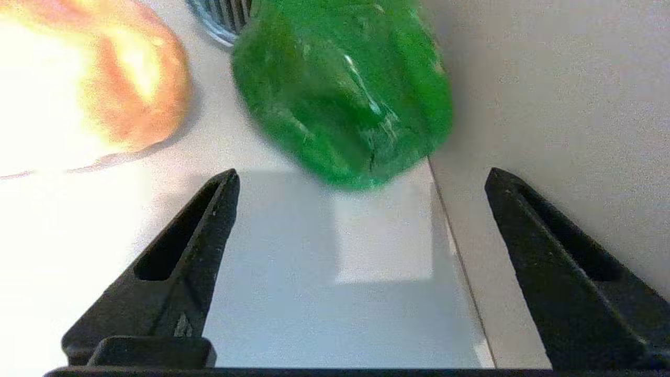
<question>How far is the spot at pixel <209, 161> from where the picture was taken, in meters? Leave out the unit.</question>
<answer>0.161</answer>
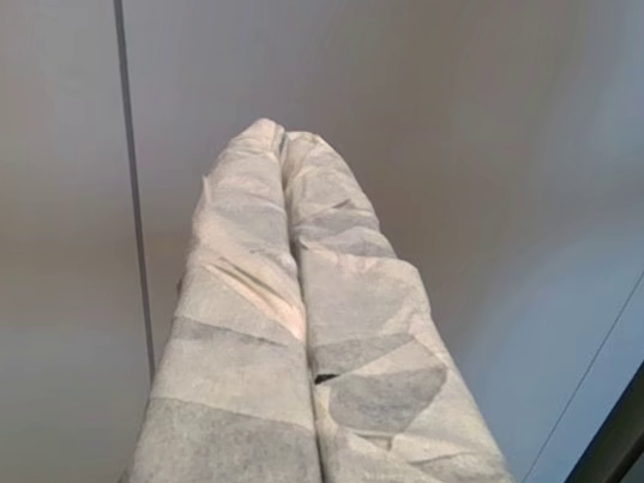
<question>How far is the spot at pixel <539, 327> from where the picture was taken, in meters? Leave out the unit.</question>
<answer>0.760</answer>
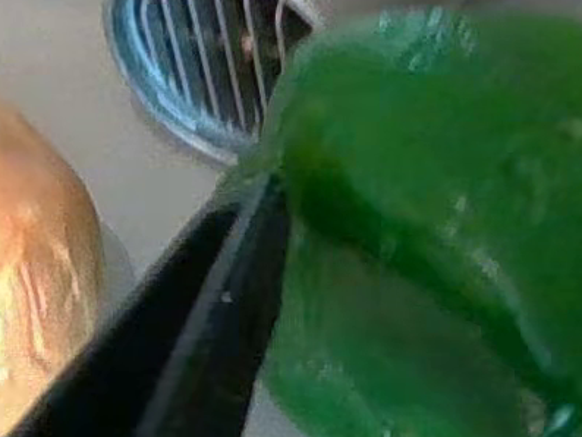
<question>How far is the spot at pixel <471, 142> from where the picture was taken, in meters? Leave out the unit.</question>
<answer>0.135</answer>
